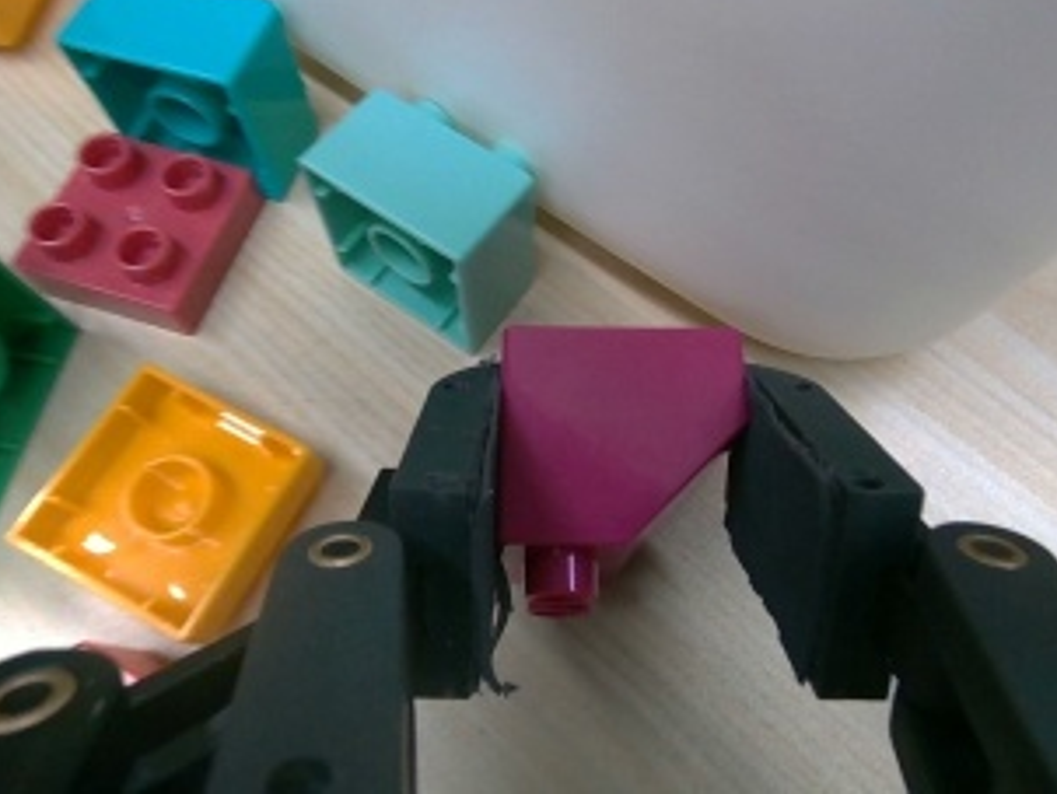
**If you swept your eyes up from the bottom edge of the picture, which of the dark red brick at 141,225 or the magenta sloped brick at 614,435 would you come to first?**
the magenta sloped brick

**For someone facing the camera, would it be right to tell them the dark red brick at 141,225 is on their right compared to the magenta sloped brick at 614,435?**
yes

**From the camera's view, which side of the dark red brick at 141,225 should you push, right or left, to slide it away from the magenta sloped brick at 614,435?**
right

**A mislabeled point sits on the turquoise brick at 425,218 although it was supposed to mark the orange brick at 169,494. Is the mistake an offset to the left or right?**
right

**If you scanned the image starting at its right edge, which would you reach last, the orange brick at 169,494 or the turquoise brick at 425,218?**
the orange brick

